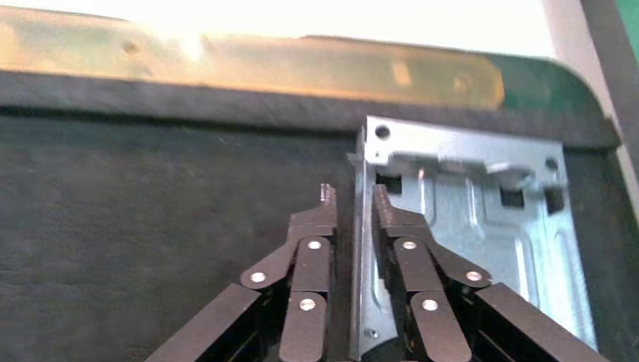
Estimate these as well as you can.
What's the range from the camera to the spot at pixel column 136, row 249?
Answer:
7 in.
What's the 3D distance the spot at pixel column 256, row 319 to the spot at pixel column 228, row 256?
Answer:
4 in.
How far is the spot at pixel column 608, row 332 from me, looking through this camera?
Answer:
7 in.
As seen in the photo, which lies farther from the camera: the spot at pixel column 256, row 319 or the spot at pixel column 635, row 321?
Answer:
The spot at pixel column 635, row 321.
